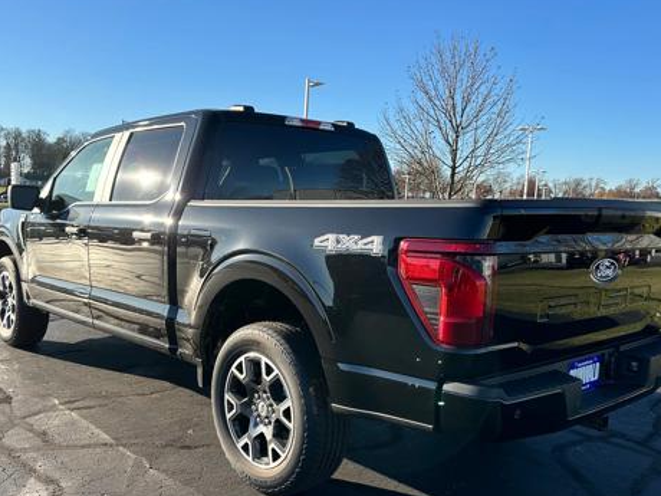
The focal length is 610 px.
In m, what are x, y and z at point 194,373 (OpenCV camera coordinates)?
(-1.19, 1.10, 5.24)

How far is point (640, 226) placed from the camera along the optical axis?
125 inches

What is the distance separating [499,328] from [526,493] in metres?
1.40

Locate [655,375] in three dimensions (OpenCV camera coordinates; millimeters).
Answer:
(1678, 664, 3219)

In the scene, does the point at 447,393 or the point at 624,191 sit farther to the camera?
the point at 624,191

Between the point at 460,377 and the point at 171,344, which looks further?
the point at 171,344

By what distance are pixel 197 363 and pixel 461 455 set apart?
5.74ft

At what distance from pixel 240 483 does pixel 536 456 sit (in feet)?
6.22

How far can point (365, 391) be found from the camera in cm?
265

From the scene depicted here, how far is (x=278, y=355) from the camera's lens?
295 centimetres

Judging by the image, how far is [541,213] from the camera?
101 inches

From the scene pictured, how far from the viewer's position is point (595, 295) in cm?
293

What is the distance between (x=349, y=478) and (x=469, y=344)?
143 centimetres

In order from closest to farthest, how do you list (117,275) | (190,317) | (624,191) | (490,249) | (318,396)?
1. (490,249)
2. (318,396)
3. (190,317)
4. (117,275)
5. (624,191)

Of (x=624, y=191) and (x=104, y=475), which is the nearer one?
(x=104, y=475)

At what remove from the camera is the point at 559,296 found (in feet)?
8.91

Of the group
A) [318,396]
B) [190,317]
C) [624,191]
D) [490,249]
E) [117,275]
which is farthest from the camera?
[624,191]

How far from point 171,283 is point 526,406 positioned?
222 cm

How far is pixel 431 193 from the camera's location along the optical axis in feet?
46.8

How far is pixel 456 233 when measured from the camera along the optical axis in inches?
94.2

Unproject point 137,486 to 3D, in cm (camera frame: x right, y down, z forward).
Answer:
(-102, 126, 311)

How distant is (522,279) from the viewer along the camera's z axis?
8.28ft

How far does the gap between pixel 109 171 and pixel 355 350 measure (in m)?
2.82
